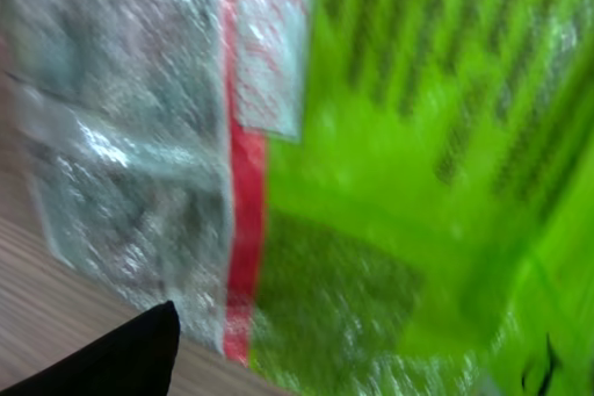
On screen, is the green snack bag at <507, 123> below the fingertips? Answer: No
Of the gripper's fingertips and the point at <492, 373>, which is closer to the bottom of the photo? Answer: The point at <492, 373>
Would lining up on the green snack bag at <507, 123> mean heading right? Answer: Yes
